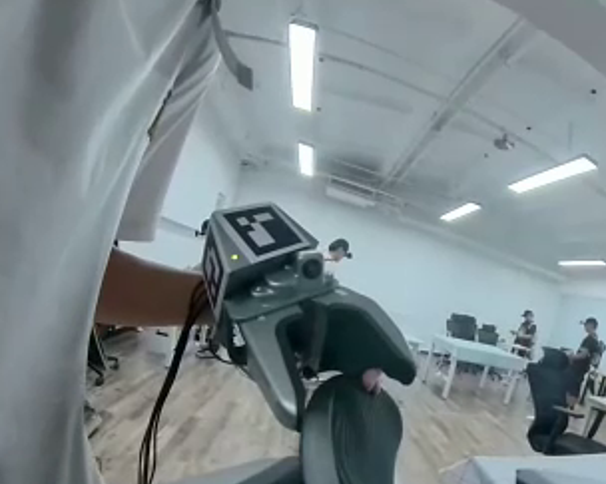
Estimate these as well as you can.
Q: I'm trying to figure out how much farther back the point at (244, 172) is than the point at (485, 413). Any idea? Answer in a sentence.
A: That's about 3.28 m.
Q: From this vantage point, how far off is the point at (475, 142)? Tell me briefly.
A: Close to 3.48 m.
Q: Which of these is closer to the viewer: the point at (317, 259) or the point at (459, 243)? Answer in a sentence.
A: The point at (317, 259) is closest.
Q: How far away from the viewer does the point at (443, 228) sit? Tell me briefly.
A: About 5.12 m from the camera.
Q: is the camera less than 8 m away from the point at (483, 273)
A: yes
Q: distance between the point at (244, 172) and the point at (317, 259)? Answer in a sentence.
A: It's about 5.84 m.
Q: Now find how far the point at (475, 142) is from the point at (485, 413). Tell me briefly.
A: approx 3.41 m
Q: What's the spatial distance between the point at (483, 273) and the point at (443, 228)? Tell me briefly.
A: Estimated: 1.14 m.
